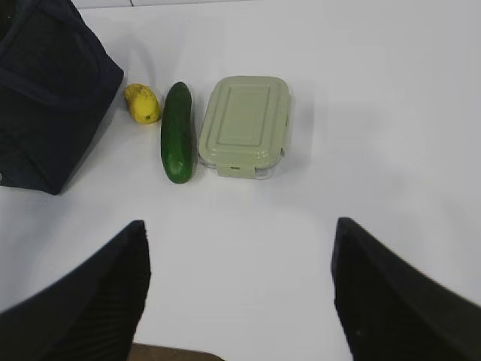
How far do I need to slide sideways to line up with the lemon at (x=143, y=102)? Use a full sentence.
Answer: Taken left-right from the claw, the lemon at (x=143, y=102) is located 12.3 cm left.
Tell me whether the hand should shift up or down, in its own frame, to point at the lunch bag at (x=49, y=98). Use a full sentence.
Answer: To aim directly at the lunch bag at (x=49, y=98), the end effector must shift, in its own frame, down.
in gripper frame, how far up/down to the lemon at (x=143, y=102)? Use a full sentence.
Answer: The TCP, moving up or down in the gripper's own frame to center on the lemon at (x=143, y=102), needs to go 5.8 cm down.
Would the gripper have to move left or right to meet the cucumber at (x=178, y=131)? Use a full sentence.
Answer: To bring the tool in line with the cucumber at (x=178, y=131), nudge it left.
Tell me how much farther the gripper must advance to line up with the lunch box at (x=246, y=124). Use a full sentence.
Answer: Counting only the direction the gripper points, the lunch box at (x=246, y=124) is ahead of the jaw tips by 32.0 cm.
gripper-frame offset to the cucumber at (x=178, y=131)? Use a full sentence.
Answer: The hand-frame displacement from the fingertips to the cucumber at (x=178, y=131) is 7.1 cm left, 8.2 cm down and 35.1 cm forward.
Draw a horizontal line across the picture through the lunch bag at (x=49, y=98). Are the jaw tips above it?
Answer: No.
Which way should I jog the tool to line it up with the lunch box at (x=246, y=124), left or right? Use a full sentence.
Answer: To bring the tool in line with the lunch box at (x=246, y=124), nudge it right.
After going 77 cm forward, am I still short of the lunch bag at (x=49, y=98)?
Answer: No
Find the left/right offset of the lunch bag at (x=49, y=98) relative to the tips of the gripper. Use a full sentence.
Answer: The horizontal offset in the image from the tool tip to the lunch bag at (x=49, y=98) is 21.2 cm left.
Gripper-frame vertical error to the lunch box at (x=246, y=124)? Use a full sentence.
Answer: In the gripper's own frame, the vertical correction needed to align with the lunch box at (x=246, y=124) is 6.3 cm down.
